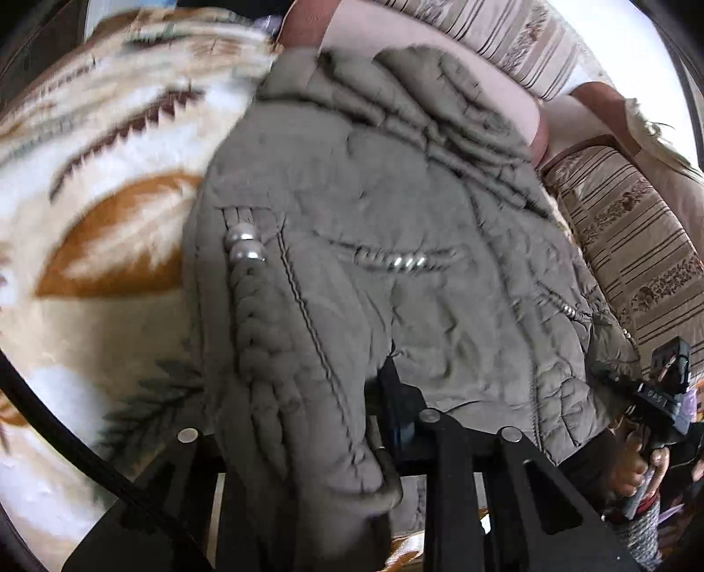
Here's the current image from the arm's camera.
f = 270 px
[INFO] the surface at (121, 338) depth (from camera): 10.8cm.
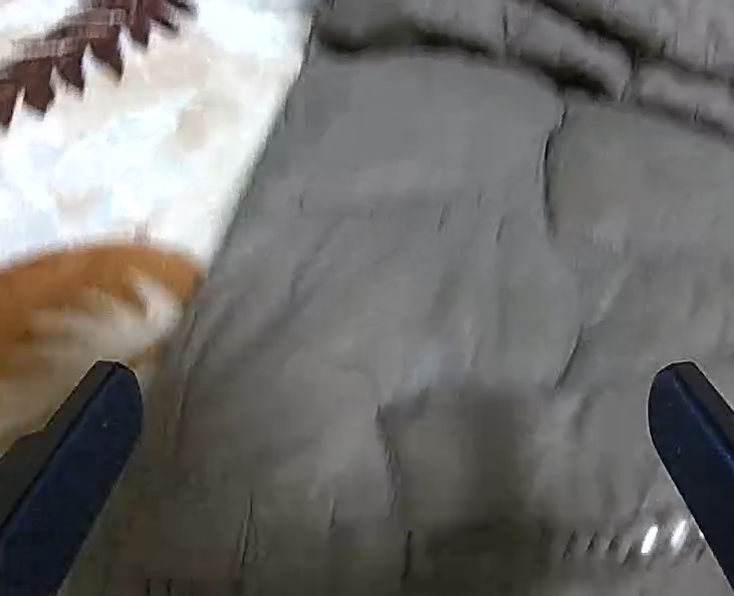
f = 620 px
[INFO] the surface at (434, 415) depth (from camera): 15.6cm.
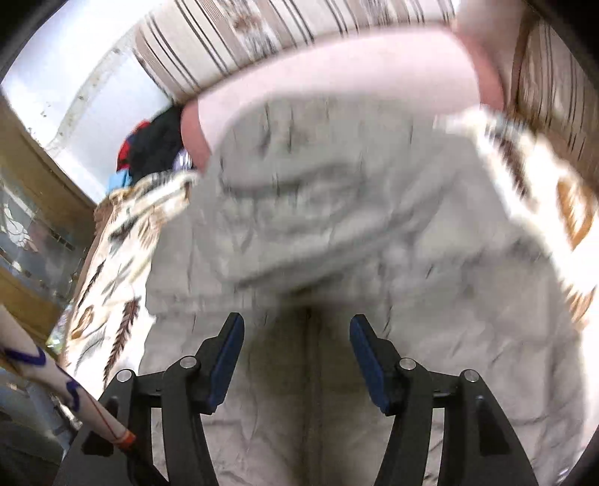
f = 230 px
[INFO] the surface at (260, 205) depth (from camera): 18.5cm.
